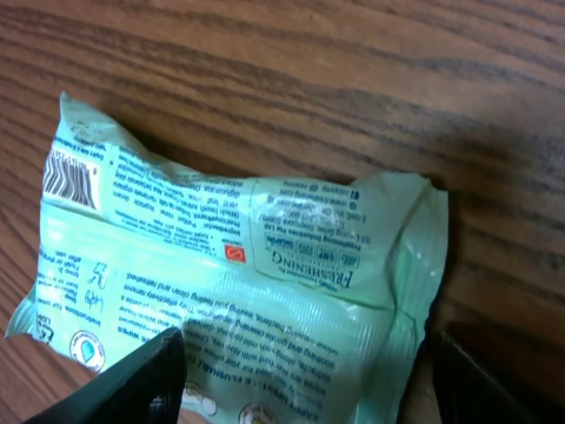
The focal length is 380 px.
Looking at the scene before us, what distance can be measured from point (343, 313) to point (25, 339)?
146 millimetres

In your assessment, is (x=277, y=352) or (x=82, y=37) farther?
(x=82, y=37)

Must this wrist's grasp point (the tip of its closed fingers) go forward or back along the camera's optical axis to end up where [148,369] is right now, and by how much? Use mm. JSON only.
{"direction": "back", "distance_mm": 17}

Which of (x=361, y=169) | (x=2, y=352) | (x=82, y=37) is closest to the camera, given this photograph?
(x=361, y=169)

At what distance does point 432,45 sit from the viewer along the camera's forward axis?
95 millimetres

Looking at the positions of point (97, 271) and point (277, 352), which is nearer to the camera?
point (277, 352)

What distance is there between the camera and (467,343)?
93 millimetres

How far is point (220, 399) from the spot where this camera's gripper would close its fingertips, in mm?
25

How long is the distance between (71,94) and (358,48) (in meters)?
0.111

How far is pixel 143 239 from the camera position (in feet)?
0.347

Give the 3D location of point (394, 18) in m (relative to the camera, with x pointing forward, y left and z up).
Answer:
(0.099, -0.030, 0.051)

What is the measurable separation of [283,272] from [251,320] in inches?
0.55

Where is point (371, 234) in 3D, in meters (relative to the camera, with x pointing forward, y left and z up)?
(0.082, -0.020, -0.005)

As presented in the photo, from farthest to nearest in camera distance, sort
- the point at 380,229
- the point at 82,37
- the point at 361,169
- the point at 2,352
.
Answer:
1. the point at 2,352
2. the point at 82,37
3. the point at 361,169
4. the point at 380,229

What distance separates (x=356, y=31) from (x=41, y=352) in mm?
168

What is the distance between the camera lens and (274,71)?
0.114 m

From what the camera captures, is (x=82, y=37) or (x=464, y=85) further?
(x=82, y=37)

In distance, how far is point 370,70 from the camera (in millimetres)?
102

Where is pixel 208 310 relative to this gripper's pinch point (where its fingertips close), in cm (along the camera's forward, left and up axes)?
(0.1, 2.4, 1.0)

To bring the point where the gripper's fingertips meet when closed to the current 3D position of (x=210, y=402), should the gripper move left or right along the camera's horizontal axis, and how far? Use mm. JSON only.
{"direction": "left", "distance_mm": 25}

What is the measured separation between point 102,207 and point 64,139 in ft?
0.077

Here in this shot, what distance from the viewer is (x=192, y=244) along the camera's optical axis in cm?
9.9

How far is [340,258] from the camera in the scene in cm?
8.4

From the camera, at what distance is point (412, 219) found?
8.4cm

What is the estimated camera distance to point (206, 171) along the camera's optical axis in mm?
124

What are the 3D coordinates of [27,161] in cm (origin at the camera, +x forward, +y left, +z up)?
(16.1, 10.3, 2.0)
